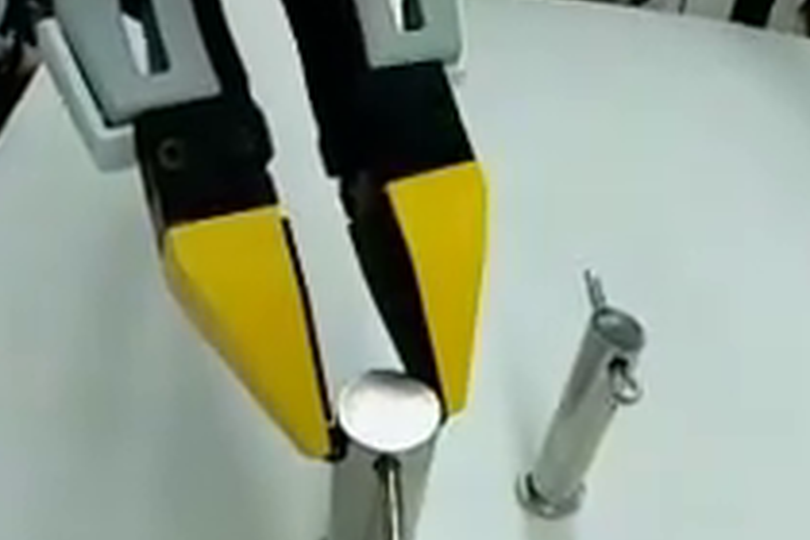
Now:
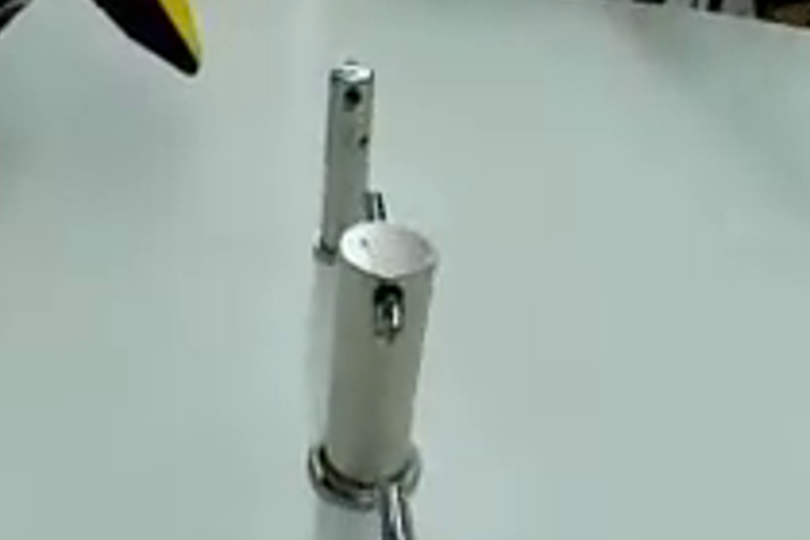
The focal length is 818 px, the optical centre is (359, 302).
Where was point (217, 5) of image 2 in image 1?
hidden
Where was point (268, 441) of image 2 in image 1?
out of view
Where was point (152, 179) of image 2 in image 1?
hidden
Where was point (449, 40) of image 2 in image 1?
[596, 96]
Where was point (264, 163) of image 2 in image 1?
hidden
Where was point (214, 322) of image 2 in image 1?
out of view
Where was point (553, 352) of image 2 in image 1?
out of view
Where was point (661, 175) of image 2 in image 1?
out of view
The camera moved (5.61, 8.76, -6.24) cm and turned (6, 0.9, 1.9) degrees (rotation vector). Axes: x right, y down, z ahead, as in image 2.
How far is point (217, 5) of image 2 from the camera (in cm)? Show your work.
Match in image 1: hidden, so can't triangulate
Depth ~ 48.9 cm
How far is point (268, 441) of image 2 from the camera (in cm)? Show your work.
Match in image 1: out of view, so can't triangulate
Depth ~ 20.0 cm
